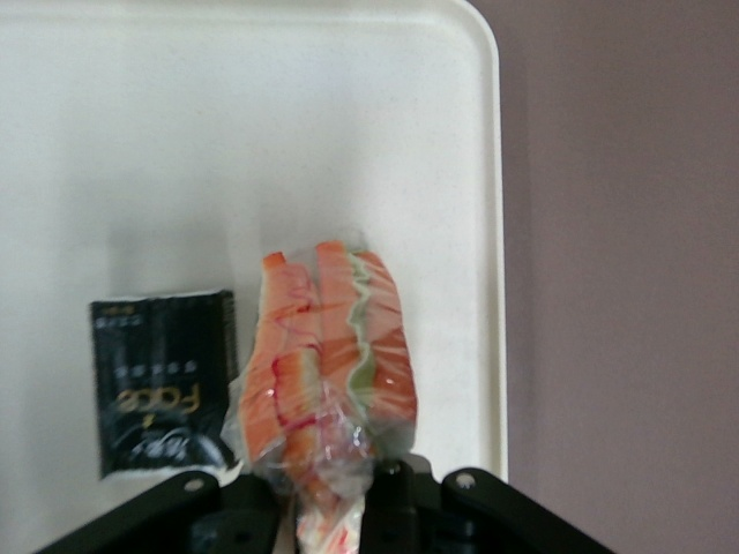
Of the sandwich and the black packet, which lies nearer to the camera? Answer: The sandwich
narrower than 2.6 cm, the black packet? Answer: No
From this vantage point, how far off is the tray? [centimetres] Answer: 21 cm
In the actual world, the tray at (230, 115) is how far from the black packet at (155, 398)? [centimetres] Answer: 13 cm
